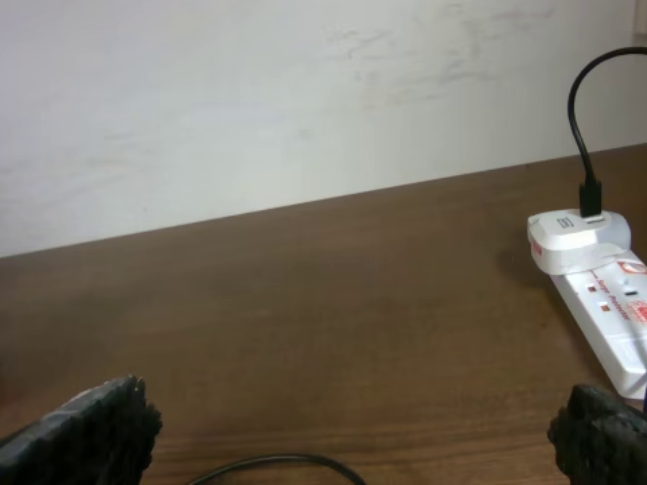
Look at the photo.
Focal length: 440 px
The surface at column 66, row 388 is at a depth of 40.5 cm.
Between the surface at column 66, row 388 and the surface at column 595, row 99, the distance is 67.5 cm.
The camera depth at the surface at column 595, row 99 is 53.9 cm.
From the lens, the surface at column 570, row 57 is about 51.7 cm away.
Of the surface at column 84, row 93 and the surface at column 108, row 395, the one with the larger depth is the surface at column 84, row 93.
Measured from the camera, the surface at column 247, row 109 is 59.1 cm away.
The surface at column 86, row 248 appears at a camera distance of 69.3 cm.
